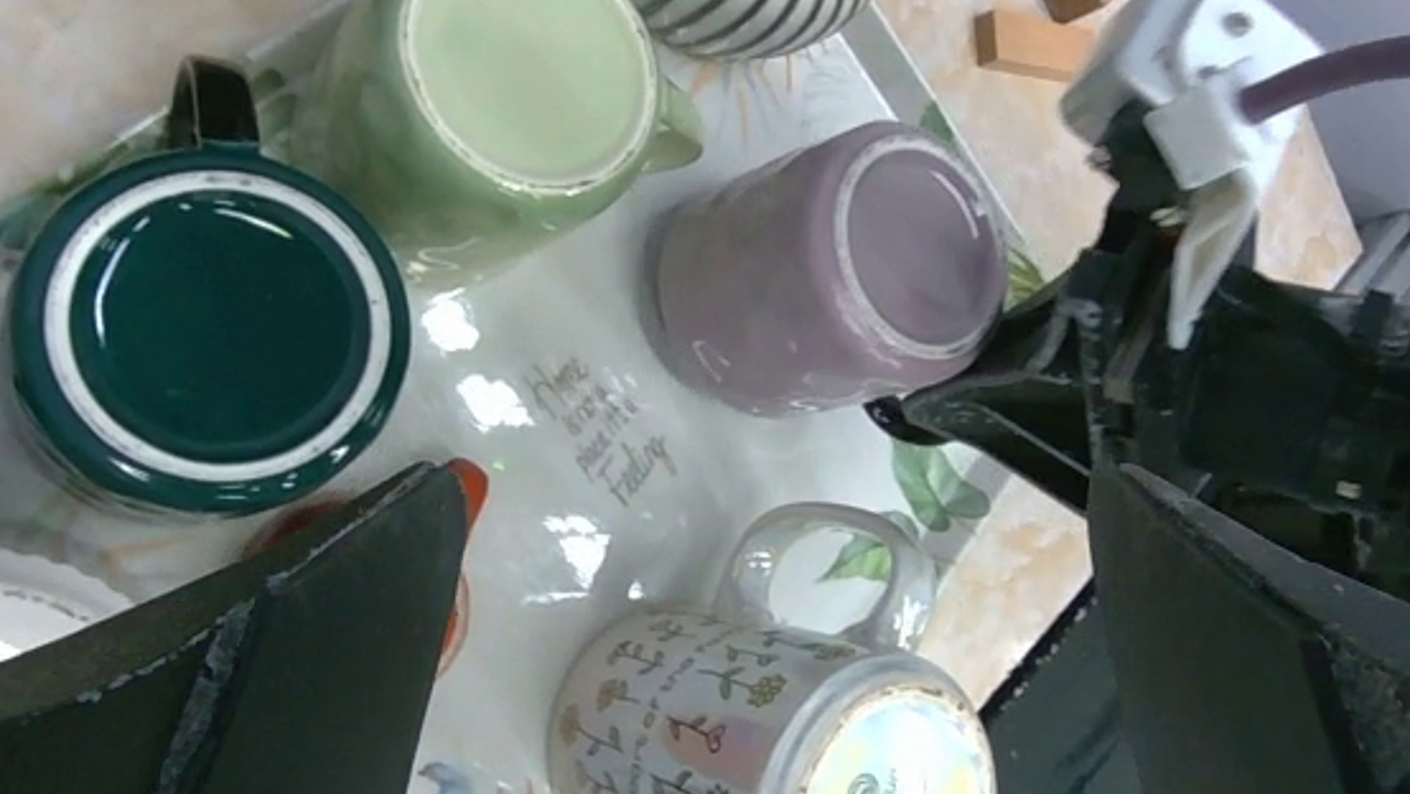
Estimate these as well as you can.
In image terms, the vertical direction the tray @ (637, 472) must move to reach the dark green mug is up.
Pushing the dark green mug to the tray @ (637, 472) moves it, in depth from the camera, farther
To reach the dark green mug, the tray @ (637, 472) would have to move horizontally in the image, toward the left.
